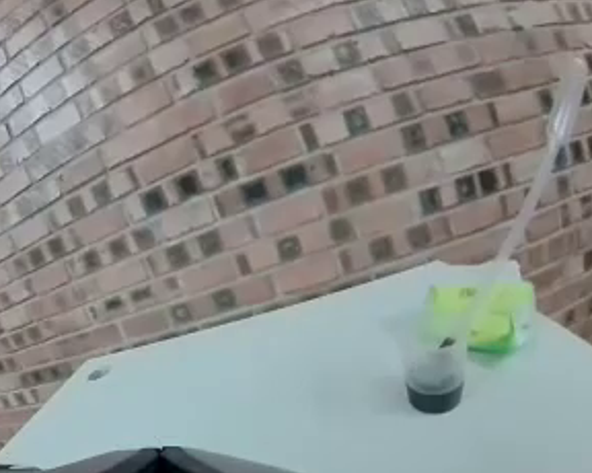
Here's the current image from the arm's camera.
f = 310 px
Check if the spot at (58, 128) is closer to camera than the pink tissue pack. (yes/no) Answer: not in view
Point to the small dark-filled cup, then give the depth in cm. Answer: (436, 381), 26 centimetres
